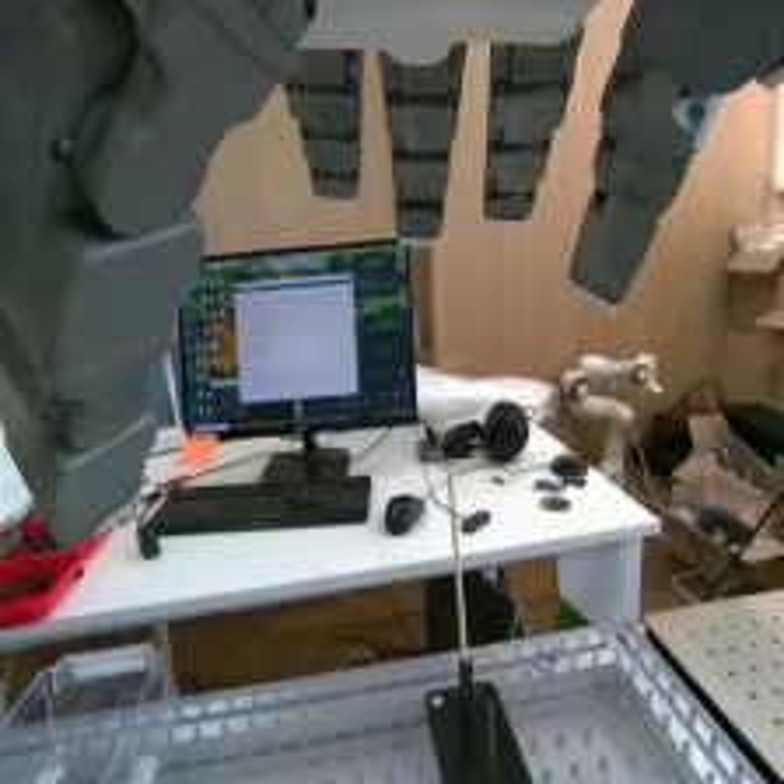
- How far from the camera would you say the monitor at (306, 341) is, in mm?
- 1097 millimeters.
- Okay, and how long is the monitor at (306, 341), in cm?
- 52.1 centimeters.
